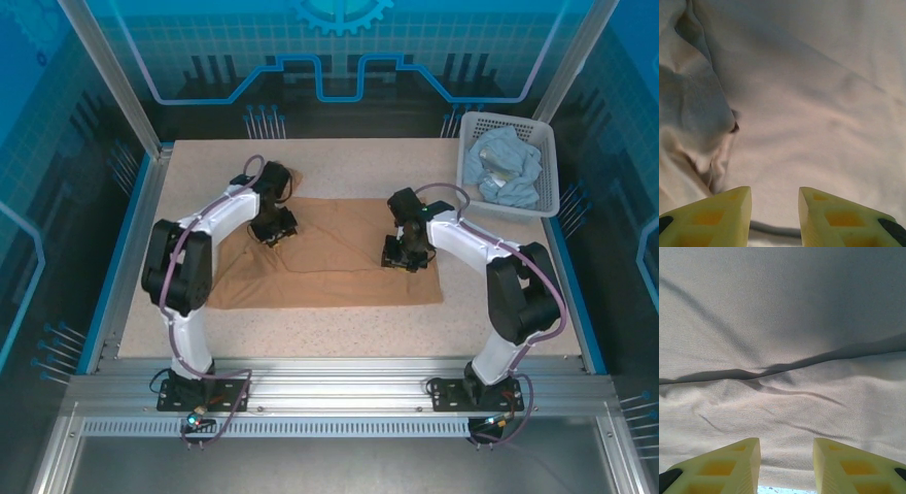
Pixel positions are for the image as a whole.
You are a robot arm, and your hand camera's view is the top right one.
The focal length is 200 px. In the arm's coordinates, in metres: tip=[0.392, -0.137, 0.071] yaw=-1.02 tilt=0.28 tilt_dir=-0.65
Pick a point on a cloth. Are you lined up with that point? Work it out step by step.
Cloth: pixel (823, 113)
Where the gripper would land: (756, 146)
Error right in the image ~ 0.048 m
Error up in the image ~ 0.020 m
Image right, in the arm's axes = (cos(yaw), sin(yaw)) = (cos(-1.02), sin(-1.02)) = (0.523, -0.852)
Image up, in the arm's axes = (-sin(yaw), cos(yaw)) = (0.852, 0.523)
Move = error right * image right + error up * image up = 0.048 * (0.523, -0.852) + 0.020 * (0.852, 0.523) = (0.042, -0.030) m
New position = tip + move = (0.392, -0.137) + (0.042, -0.030) = (0.434, -0.167) m
Length of the move = sqrt(0.042**2 + (-0.030)**2) = 0.052 m
Lined up (within 0.02 m)? 0.052 >= 0.02, so no
